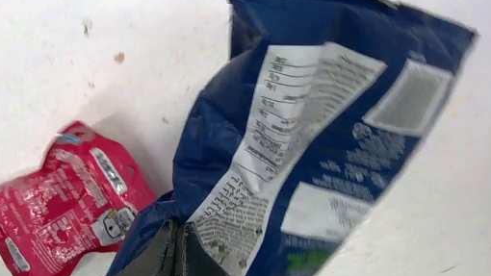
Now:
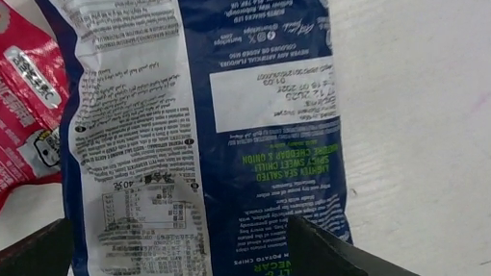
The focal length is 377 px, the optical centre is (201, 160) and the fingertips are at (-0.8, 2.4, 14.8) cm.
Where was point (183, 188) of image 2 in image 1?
[232, 261]
